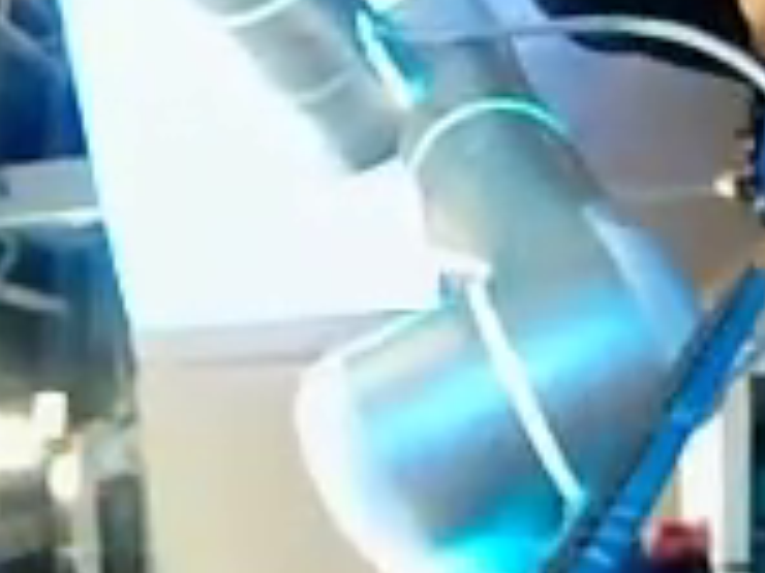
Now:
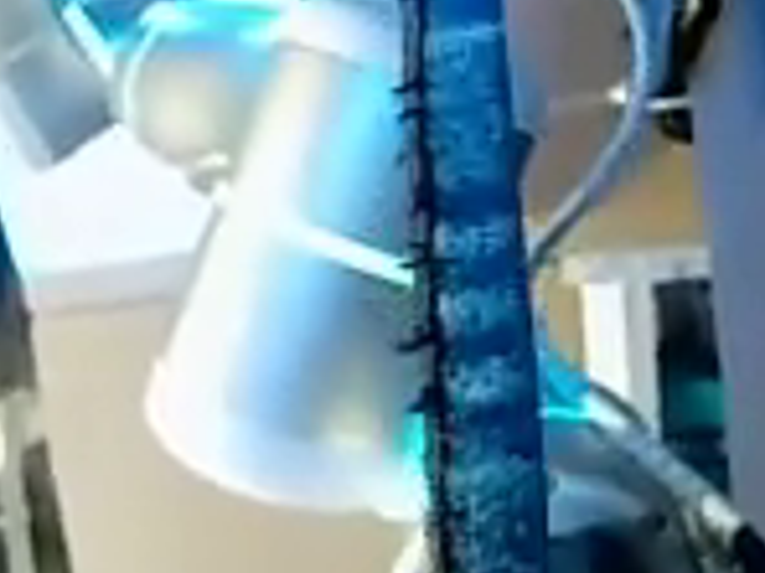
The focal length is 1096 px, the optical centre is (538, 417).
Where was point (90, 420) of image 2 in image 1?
[191, 464]
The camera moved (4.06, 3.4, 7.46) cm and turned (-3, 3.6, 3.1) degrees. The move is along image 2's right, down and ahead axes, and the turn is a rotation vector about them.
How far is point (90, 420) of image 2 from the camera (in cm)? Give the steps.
Same point in image 1: (191, 464)
Lens distortion: too large to triangulate
Depth ≈ 225.9 cm
